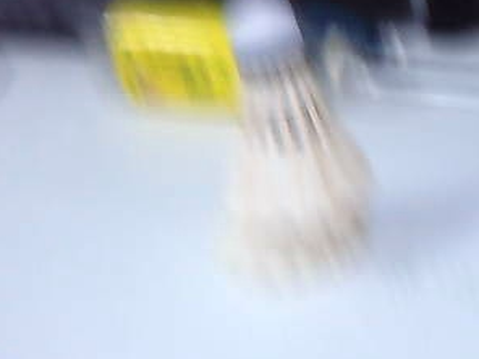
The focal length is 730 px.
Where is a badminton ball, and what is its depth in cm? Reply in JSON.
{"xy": [300, 190], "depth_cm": 27.8}
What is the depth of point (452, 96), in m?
0.460
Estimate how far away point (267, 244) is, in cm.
28.4
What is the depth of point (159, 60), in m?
0.439
